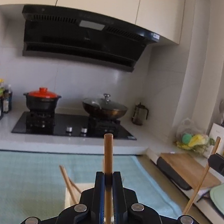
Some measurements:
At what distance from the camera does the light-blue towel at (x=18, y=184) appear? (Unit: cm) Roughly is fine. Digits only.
45
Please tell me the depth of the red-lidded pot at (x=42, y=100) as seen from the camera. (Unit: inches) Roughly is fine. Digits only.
34
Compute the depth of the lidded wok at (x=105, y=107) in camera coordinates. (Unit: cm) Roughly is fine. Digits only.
96
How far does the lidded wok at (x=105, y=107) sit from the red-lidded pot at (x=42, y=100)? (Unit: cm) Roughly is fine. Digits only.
38
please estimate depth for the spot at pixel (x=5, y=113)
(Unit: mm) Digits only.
968
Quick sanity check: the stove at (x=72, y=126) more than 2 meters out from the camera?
nope
